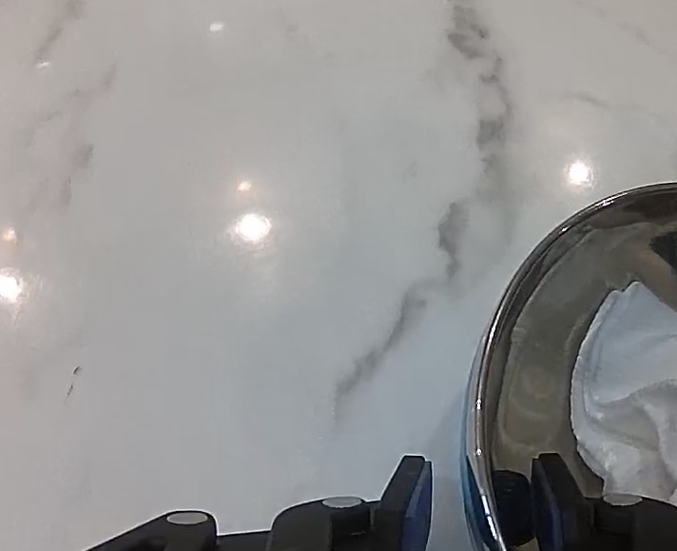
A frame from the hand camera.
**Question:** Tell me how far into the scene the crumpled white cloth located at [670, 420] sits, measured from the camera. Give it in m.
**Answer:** 0.147

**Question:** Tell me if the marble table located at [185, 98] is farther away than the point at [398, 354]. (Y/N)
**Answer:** Y

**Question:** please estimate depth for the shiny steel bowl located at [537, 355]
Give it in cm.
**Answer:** 15.7

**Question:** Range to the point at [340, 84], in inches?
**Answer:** 10.1

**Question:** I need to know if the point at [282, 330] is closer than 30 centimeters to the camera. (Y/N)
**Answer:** Y

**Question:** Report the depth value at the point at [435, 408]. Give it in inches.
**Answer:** 7.6

